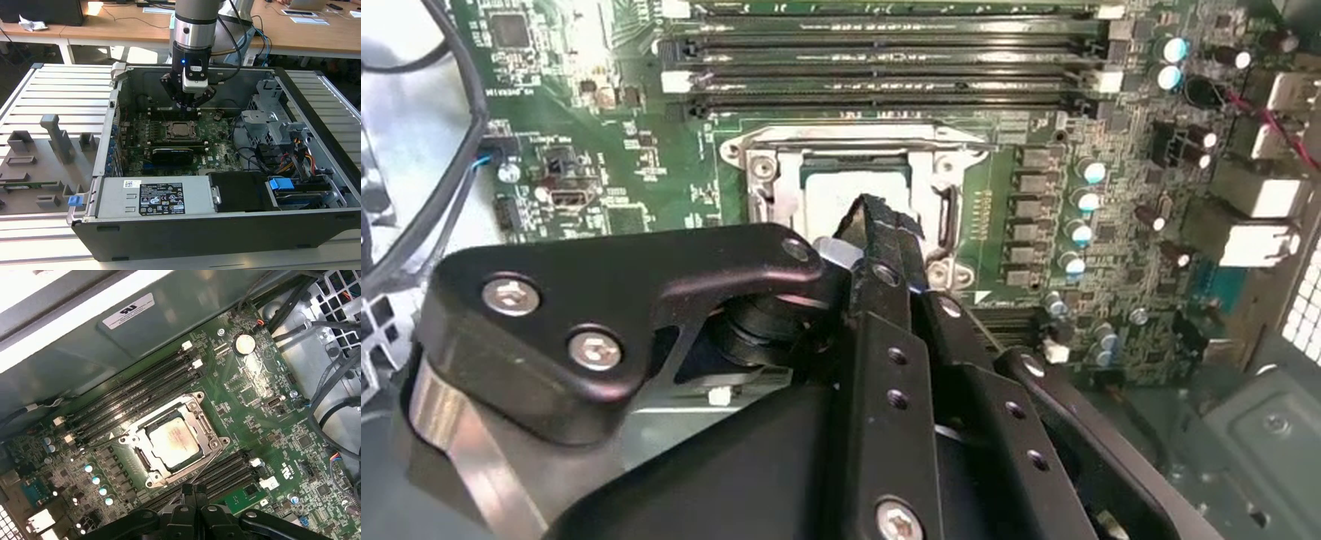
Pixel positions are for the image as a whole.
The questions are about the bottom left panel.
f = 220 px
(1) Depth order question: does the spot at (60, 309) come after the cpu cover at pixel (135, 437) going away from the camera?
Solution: no
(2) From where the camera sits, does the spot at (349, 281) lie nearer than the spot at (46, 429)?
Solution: yes
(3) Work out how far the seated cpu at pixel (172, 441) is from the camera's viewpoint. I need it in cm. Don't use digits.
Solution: twenty-three centimetres
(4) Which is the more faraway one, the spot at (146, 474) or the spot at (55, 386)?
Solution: the spot at (146, 474)
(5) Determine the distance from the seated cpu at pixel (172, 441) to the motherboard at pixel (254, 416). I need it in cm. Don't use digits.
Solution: nine centimetres
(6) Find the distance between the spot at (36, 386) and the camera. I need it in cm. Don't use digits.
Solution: sixteen centimetres
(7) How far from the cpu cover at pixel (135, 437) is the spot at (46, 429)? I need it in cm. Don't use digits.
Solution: ten centimetres
